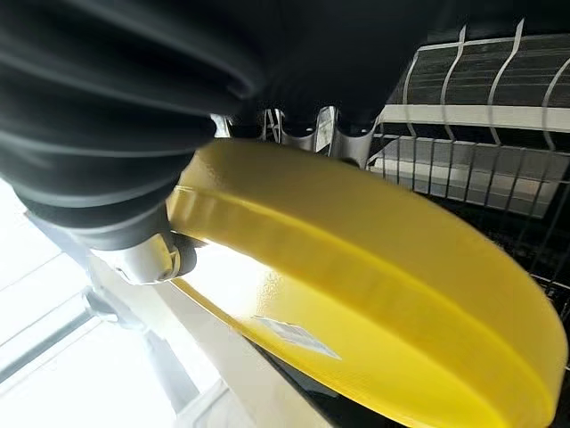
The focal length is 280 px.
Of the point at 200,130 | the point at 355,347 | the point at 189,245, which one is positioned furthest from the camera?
the point at 355,347

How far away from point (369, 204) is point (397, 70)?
35 mm

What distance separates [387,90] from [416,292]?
0.057 m

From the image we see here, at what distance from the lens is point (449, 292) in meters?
0.077

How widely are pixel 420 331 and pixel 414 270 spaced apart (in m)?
0.017

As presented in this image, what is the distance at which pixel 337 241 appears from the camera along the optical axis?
0.259 ft

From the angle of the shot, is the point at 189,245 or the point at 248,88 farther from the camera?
the point at 189,245

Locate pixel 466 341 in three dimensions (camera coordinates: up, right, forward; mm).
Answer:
(-31, 54, 77)

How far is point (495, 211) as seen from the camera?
0.399m

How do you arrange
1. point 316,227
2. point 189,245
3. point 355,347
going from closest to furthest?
point 316,227 → point 189,245 → point 355,347

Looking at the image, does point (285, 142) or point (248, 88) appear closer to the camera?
point (248, 88)

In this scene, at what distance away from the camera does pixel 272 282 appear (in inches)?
5.41

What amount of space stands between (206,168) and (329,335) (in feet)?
0.349

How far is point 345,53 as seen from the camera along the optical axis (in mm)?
65

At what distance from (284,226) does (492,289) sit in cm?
6.3

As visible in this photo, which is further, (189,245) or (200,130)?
(189,245)

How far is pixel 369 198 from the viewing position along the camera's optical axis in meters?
0.083

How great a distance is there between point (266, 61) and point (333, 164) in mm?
38

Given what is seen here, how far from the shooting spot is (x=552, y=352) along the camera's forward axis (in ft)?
0.296

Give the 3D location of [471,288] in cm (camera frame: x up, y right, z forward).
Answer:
(-1.7, 5.7, 7.9)

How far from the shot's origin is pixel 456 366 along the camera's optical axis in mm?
78

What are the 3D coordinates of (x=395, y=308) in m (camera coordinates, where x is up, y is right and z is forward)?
(-0.022, 0.034, 0.077)

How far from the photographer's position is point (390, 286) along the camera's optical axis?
0.077 meters
